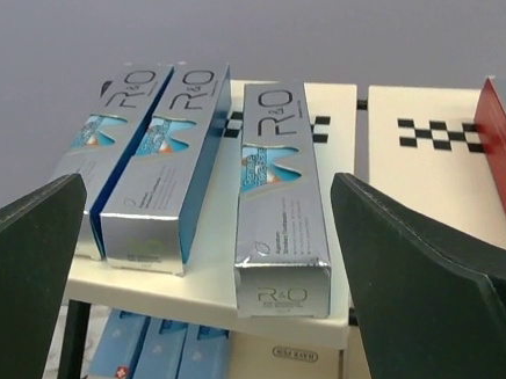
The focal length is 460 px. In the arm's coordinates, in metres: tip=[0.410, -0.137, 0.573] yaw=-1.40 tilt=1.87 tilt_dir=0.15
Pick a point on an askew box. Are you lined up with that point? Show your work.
Askew box: pixel (282, 256)
Where the gripper would land if it went straight down: (223, 329)
Gap right in the image ≈ 0.029 m
Gap up in the image ≈ 0.036 m
Image right, in the arm's axes = (cos(yaw), sin(yaw)) = (cos(-1.40), sin(-1.40)) = (0.170, -0.985)
Image up, in the arm's axes = (-sin(yaw), cos(yaw)) = (0.985, 0.170)
Move = gap right × image right + gap up × image up = 0.029 × (0.170, -0.985) + 0.036 × (0.985, 0.170) = (0.040, -0.022) m
Goal = tip + move = (0.410, -0.137) + (0.040, -0.022) = (0.450, -0.159) m
Distance to move = √(0.040² + (-0.022)²) = 0.046 m
Lined up (within 0.02 m)? 0.046 ≥ 0.02, so no
